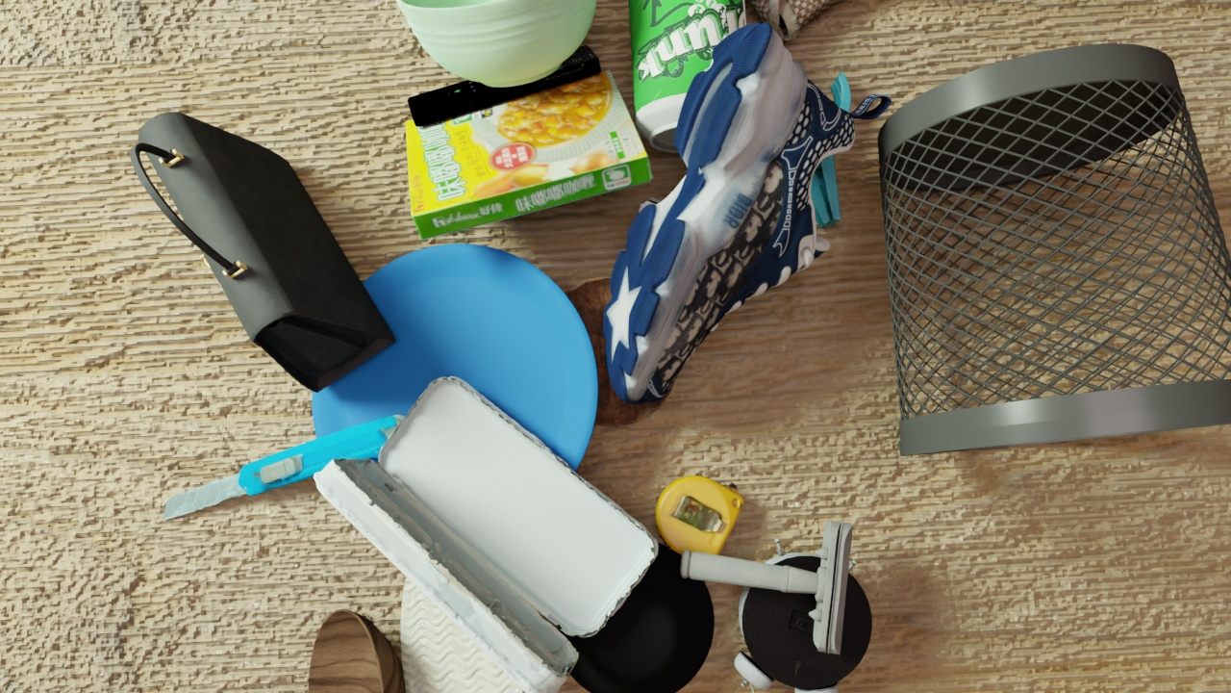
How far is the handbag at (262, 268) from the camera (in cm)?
58.7
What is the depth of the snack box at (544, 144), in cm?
65.2
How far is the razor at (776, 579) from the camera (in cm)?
62.4
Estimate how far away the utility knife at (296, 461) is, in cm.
66.4
